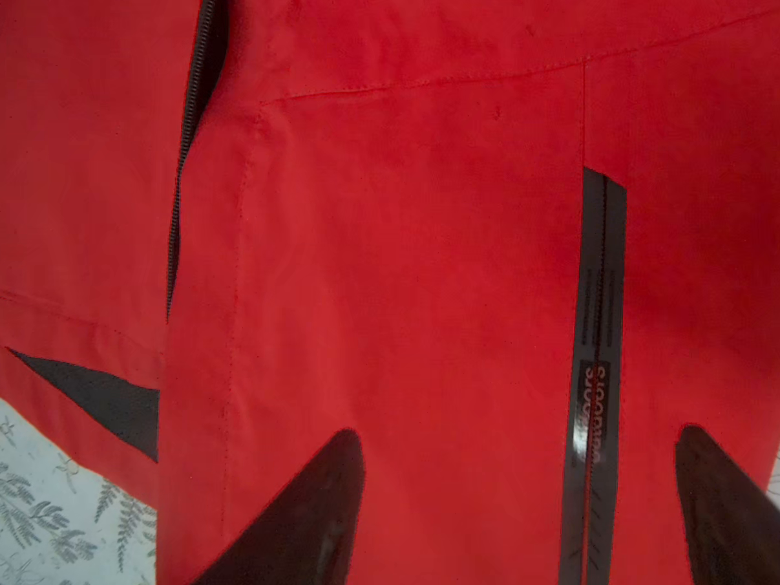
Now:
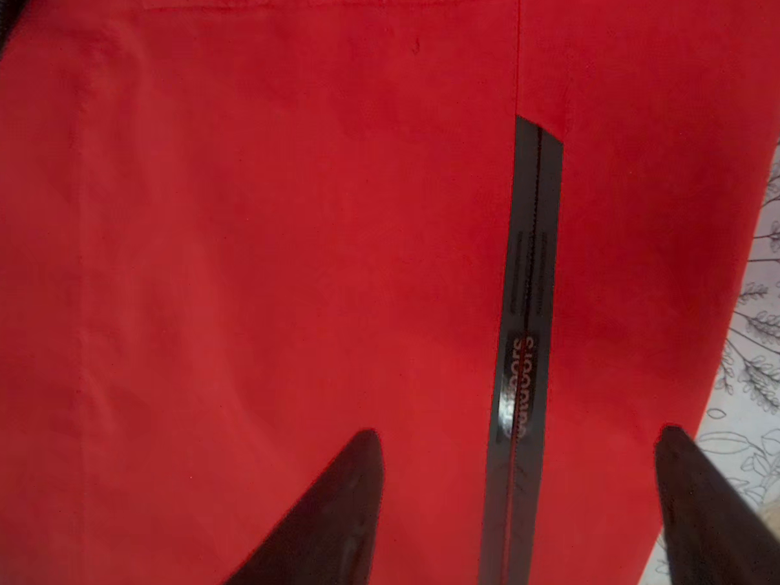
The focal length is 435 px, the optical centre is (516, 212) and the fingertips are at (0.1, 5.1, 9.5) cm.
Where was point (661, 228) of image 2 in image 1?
[721, 264]
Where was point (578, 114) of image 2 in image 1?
[639, 163]
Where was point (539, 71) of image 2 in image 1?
[603, 128]
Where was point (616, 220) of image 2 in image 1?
[671, 260]
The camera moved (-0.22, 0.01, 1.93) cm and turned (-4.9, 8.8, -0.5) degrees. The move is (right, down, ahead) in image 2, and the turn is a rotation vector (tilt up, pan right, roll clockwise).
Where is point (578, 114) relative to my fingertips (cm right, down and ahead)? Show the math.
In image 1: (639, 163)
Lens distortion: small, but non-square pixels can throw off triangulation
Depth by eye ≈ 13.6 cm
Right of the camera ≈ 1.9 cm
Down from the camera ≈ -2.9 cm
Offset = (right, down, depth) − fingertips = (1.9, -2.9, 13.6) − (0.1, 5.1, 9.5) = (1.8, -8.0, 4.1) cm
Would the fingertips close on that exact spot? no
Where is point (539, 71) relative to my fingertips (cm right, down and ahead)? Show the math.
In image 1: (603, 128)
Lens distortion: small, but non-square pixels can throw off triangulation
Depth by eye ≈ 12.8 cm
Right of the camera ≈ 0.7 cm
Down from the camera ≈ -3.9 cm
Offset = (right, down, depth) − fingertips = (0.7, -3.9, 12.8) − (0.1, 5.1, 9.5) = (0.6, -9.0, 3.3) cm
Would the fingertips close on that exact spot? no
